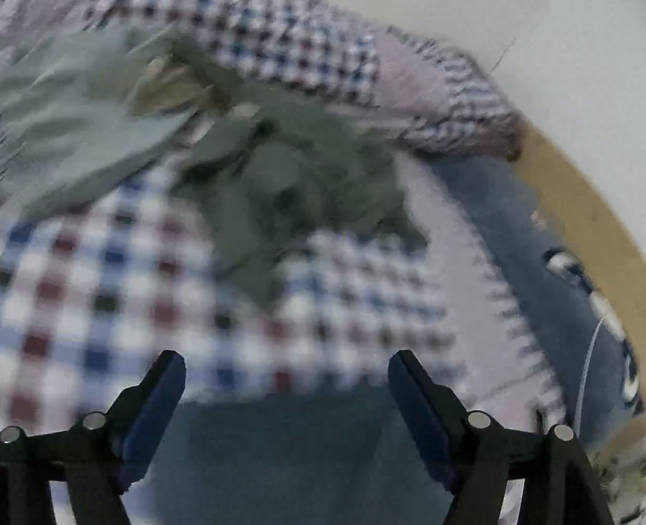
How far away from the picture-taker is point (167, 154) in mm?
342

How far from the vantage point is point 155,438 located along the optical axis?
70mm

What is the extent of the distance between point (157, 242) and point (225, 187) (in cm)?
8.1

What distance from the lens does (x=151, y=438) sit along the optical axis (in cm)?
6.7

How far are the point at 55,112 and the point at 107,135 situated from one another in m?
0.071

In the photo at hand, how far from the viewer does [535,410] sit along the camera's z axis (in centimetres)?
42.8

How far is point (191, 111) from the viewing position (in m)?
0.390

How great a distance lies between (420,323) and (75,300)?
0.397 metres

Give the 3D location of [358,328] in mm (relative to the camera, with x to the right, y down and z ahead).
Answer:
(39, 70, 339)

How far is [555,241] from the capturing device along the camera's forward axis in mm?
719

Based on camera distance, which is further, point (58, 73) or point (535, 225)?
point (535, 225)

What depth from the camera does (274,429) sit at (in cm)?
21.4

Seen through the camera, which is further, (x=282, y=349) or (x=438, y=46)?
(x=438, y=46)

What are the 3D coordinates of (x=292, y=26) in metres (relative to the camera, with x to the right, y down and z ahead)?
(-0.046, -0.482, 0.528)

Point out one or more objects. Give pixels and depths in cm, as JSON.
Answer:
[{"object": "dark blue cloth", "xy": [536, 263], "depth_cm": 66.9}]

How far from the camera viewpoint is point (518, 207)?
797 mm

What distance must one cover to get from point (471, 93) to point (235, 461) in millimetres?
987

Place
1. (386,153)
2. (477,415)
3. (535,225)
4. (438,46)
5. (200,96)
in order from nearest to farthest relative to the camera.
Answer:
(477,415) < (200,96) < (386,153) < (535,225) < (438,46)
